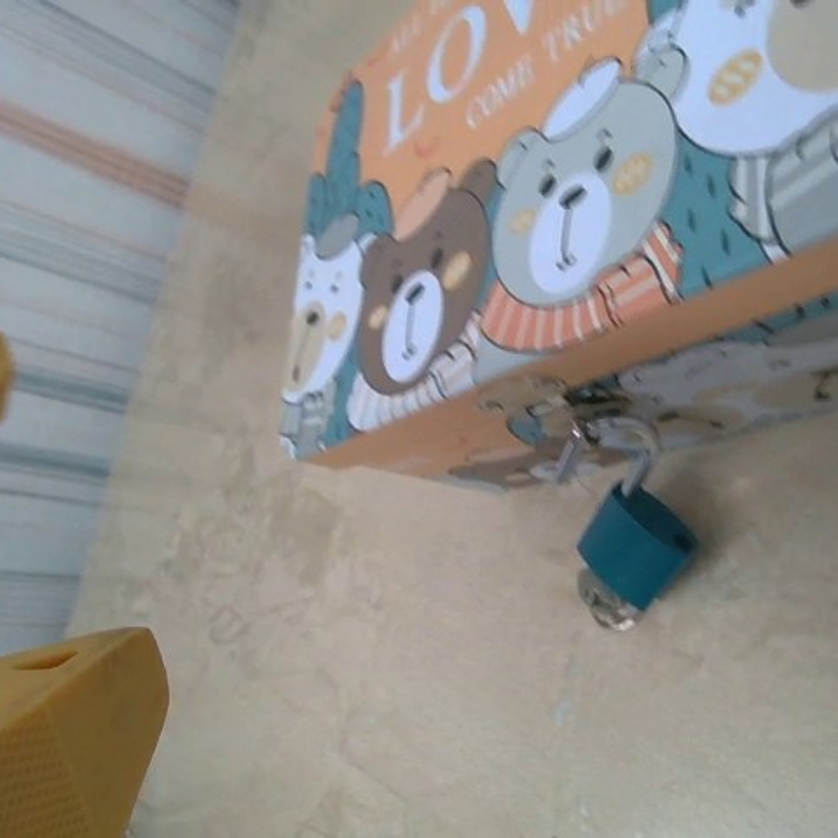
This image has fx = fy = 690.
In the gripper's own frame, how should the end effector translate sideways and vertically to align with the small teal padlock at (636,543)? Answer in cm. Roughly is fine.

The sideways and vertical offset from the gripper's axis to the small teal padlock at (636,543) is 3 cm to the right and 3 cm down.

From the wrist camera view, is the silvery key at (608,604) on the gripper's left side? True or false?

False.

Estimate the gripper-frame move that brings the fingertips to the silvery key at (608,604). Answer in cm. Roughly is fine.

Measured from the fingertips in the gripper's frame, the silvery key at (608,604) lies 3 cm to the right, 5 cm down and 7 cm forward.

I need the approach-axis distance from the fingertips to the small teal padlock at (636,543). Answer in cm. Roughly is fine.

Along where the gripper points, the separation between its tips and the small teal padlock at (636,543) is 6 cm.

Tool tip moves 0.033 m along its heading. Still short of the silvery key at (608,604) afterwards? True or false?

True.

